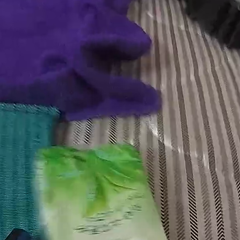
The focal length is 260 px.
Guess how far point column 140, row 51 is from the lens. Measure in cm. Looks like 18.8 cm.
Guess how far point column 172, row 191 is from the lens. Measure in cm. Looks like 15.6 cm.
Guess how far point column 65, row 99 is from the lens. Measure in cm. Looks like 17.0 cm.
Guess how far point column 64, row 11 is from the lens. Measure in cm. Looks like 25.5 cm.
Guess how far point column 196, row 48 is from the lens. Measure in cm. Looks like 24.0 cm.
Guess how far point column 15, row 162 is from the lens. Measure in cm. Looks like 13.6 cm.
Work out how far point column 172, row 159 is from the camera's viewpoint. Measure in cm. Around 17.0 cm.
